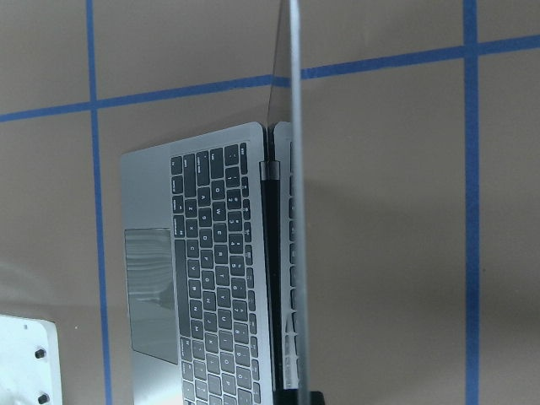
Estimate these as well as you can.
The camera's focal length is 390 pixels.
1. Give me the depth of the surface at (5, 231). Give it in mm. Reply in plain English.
I'd estimate 535 mm.
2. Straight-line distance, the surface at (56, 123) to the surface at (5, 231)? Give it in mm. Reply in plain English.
About 174 mm apart.
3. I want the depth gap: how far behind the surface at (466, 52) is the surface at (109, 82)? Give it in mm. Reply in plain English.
The surface at (109, 82) sits 140 mm further back.
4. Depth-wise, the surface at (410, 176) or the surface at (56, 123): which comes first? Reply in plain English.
The surface at (410, 176) is closest.
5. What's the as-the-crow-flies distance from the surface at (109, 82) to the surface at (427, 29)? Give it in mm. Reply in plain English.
It comes to 343 mm.
